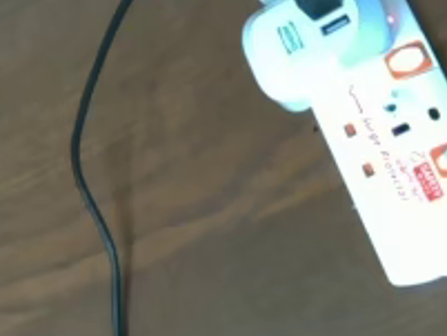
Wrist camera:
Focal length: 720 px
<question>Looking at this photo, what's the depth of point <341, 121>?</question>
<answer>Looks like 14.3 in.</answer>
<question>If I drew a straight line from the socket @ <412, 159> to the white adapter @ <289, 56>, how long would it be?</question>
<answer>It comes to 3.0 in.</answer>
<question>How far from point <136, 161> is point <196, 132>?</question>
<answer>Roughly 1.6 in.</answer>
<question>Does point <241, 194> appear deeper in the image than the white adapter @ <289, 56>?</question>
<answer>yes</answer>
<question>I'm trying to figure out how much farther back point <94, 34> is than point <345, 47>. Any idea?</question>
<answer>Point <94, 34> sits 4.8 in further back.</answer>
<question>Depth reading at point <196, 132>?</question>
<answer>Close to 16.5 in.</answer>
